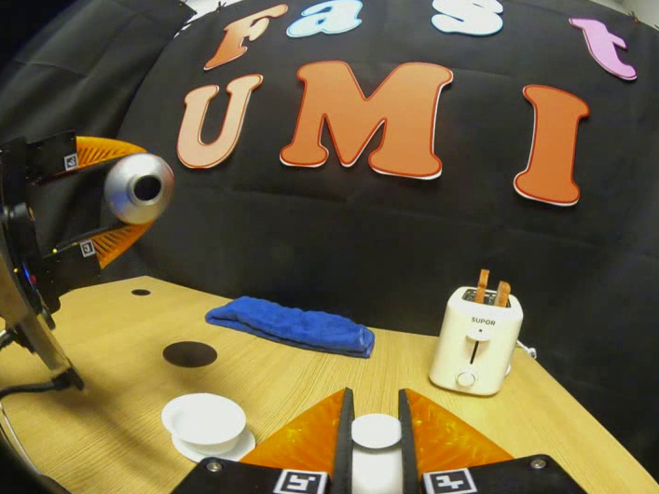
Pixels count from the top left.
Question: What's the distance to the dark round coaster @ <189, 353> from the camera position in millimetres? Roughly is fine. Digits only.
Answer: 456

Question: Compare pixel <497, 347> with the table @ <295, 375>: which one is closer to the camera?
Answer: pixel <497, 347>

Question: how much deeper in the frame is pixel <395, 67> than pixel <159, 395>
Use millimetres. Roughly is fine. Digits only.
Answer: 243

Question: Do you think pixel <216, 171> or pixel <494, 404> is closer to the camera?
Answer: pixel <494, 404>

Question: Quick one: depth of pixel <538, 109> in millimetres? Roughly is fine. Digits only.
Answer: 442

